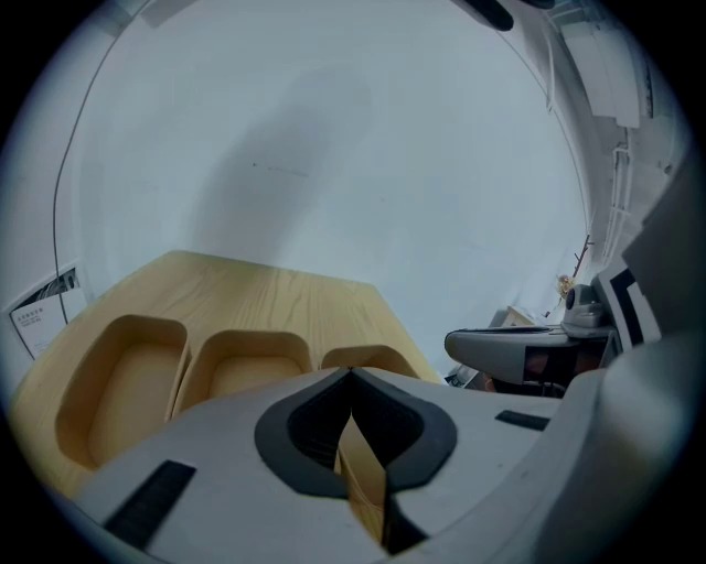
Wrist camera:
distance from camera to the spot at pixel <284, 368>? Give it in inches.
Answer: Maybe 7.4 in.
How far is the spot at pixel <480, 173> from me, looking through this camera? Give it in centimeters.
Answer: The camera is 42.7 cm from the spot at pixel <480, 173>.
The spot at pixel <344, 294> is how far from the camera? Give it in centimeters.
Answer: Somewhere near 40.5 cm.
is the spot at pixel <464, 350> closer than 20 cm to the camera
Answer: yes
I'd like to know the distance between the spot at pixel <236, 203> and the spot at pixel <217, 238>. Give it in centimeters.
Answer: About 10.4 cm apart.
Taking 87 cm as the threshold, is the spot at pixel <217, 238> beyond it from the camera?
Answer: no
